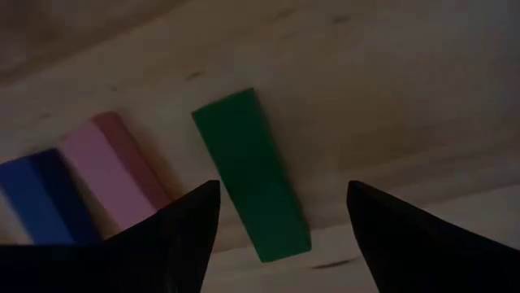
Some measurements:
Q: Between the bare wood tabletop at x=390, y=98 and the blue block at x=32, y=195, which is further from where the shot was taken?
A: the blue block
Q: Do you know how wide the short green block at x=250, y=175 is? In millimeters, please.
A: roughly 26 millimeters
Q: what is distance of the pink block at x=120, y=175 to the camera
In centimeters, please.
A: roughly 12.4 centimeters
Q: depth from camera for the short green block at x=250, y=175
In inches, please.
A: roughly 4.4 inches
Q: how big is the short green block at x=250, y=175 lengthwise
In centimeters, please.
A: roughly 7.7 centimeters
